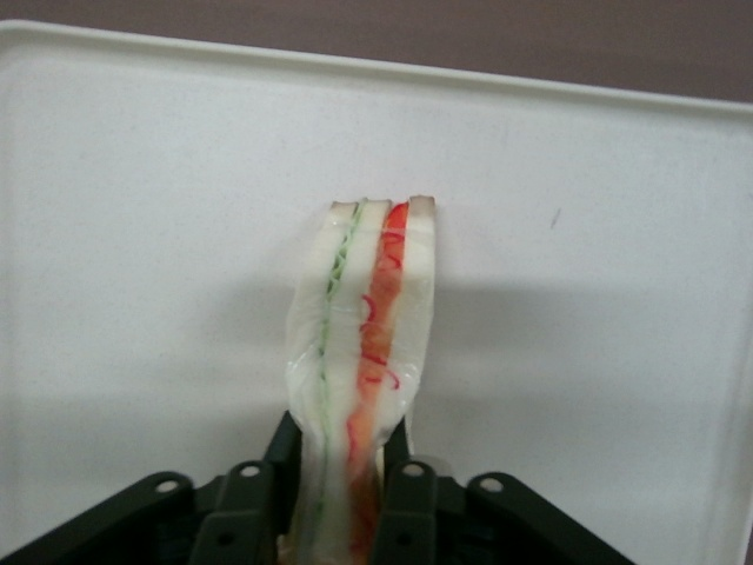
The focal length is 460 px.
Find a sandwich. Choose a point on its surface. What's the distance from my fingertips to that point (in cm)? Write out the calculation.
Where the fingertips would meet: at (345, 434), depth ≈ 16.3 cm
Sandwich: at (359, 341), depth ≈ 14.6 cm
Forward = object depth - fingertip depth = 14.6 - 16.3 = -1.7 cm
Right of the fingertips ≈ 0.6 cm
Down from the fingertips ≈ -3.5 cm
Distance = √(forward² + right² + down²) = √((-1.7)² + 0.6² + (-3.5)²) = 3.9 cm
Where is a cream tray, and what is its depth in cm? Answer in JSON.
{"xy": [141, 236], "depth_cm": 20.3}
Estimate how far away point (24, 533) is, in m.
0.218
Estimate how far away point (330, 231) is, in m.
0.169
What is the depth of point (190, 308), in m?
0.208
